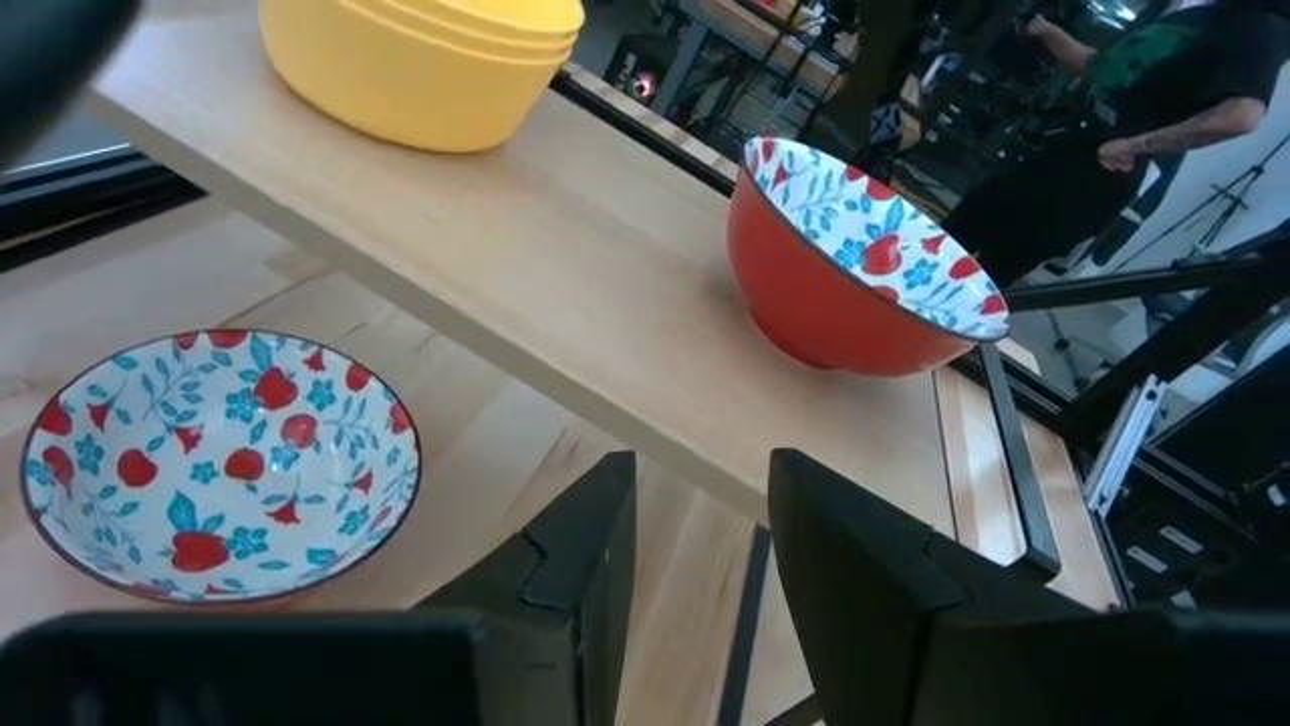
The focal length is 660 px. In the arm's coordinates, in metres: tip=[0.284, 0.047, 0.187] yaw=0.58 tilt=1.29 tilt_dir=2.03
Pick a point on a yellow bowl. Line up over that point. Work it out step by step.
Yellow bowl: pixel (436, 97)
Spot straight below the gripper: (596, 643)
Gap right in the image ≈ -0.086 m
Gap up in the image ≈ 0.158 m
Image right, in the arm's axes = (cos(yaw), sin(yaw)) = (cos(0.58), sin(0.58)) = (0.836, 0.548)
Image up, in the arm's axes = (-sin(yaw), cos(yaw)) = (-0.548, 0.836)
Move = gap right · image right + gap up · image up = -0.086 · (0.836, 0.548) + 0.158 · (-0.548, 0.836) = (-0.158, 0.085) m
New position = tip + move = (0.284, 0.047) + (-0.158, 0.085) = (0.126, 0.132) m
Length of the move = √((-0.158)² + 0.085²) = 0.179 m
Lined up before moving (within 0.02 m)? 0.179 ≥ 0.02, so no
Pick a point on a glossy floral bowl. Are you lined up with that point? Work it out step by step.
Glossy floral bowl: pixel (222, 454)
Spot straight below the gripper: (596, 643)
Gap right in the image ≈ -0.131 m
Gap up in the image ≈ 0.118 m
Image right, in the arm's axes = (cos(yaw), sin(yaw)) = (cos(0.58), sin(0.58)) = (0.836, 0.548)
Image up, in the arm's axes = (-sin(yaw), cos(yaw)) = (-0.548, 0.836)
Move = gap right · image right + gap up · image up = -0.131 · (0.836, 0.548) + 0.118 · (-0.548, 0.836) = (-0.174, 0.027) m
New position = tip + move = (0.284, 0.047) + (-0.174, 0.027) = (0.110, 0.074) m
Length of the move = √((-0.174)² + 0.027²) = 0.176 m
Lined up (within 0.02 m)? 0.176 ≥ 0.02, so no
